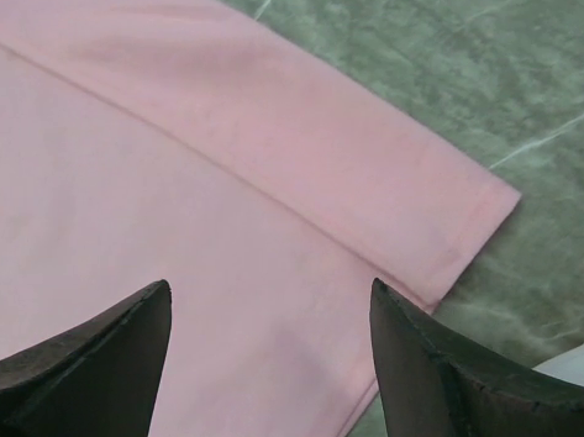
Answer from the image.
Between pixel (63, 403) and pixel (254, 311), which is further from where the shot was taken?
Pixel (254, 311) lies farther out.
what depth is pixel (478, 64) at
That's 26.9 centimetres.
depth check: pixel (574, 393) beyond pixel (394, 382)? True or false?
false
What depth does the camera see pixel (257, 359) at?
Pixel (257, 359) sits about 27.3 centimetres away.
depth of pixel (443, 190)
Pixel (443, 190) sits about 26.7 centimetres away.
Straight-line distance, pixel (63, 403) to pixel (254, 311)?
Close to 19.9 centimetres.
